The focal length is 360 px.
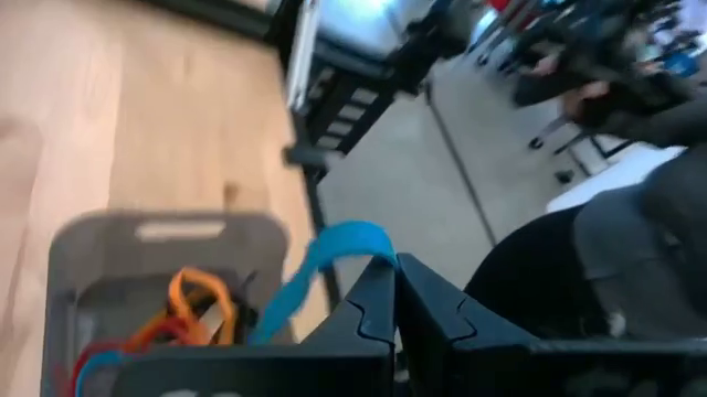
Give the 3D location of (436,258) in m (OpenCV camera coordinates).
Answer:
(0.392, 0.273, 1.739)

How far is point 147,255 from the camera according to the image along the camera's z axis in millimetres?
242

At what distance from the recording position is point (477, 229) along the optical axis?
2060mm

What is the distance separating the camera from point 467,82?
3261 mm

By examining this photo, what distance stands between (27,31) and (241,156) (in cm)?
21.8

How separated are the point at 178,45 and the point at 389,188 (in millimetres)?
1467

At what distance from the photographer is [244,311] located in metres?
0.252

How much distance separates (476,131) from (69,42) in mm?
2745

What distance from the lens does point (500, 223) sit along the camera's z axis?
2234 millimetres

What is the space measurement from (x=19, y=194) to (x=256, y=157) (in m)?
0.199

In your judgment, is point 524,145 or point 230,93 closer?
point 230,93

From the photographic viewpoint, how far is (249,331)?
25.2 centimetres

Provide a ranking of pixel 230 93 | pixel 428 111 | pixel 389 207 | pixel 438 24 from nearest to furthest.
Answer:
1. pixel 230 93
2. pixel 438 24
3. pixel 389 207
4. pixel 428 111

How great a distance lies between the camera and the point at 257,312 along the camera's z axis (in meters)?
0.263

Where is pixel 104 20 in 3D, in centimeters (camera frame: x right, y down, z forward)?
(-27.2, -19.7, 38.2)

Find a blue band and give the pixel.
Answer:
[330,256]

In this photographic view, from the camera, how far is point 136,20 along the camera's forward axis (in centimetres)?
40.8

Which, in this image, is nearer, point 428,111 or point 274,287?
point 274,287
